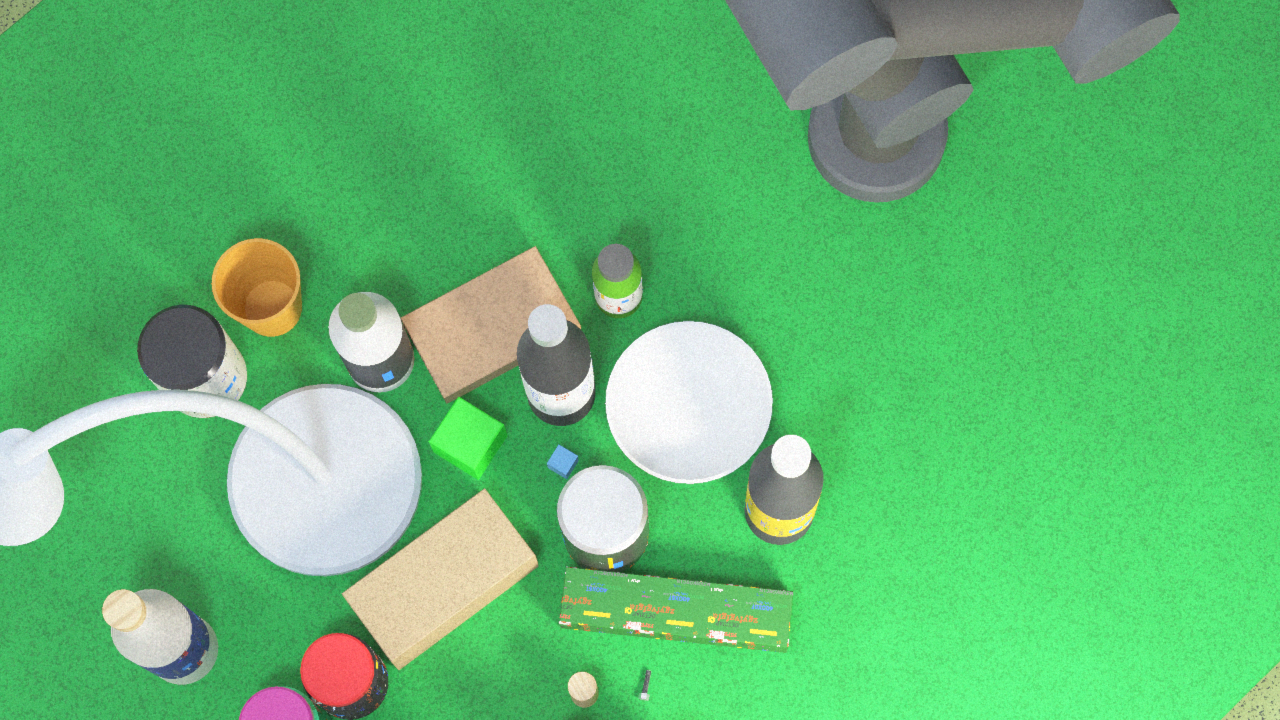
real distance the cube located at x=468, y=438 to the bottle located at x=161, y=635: 0.32m.
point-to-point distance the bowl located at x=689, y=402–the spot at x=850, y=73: 0.42m.
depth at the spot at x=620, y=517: 1.95m.
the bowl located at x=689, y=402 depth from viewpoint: 2.08m.
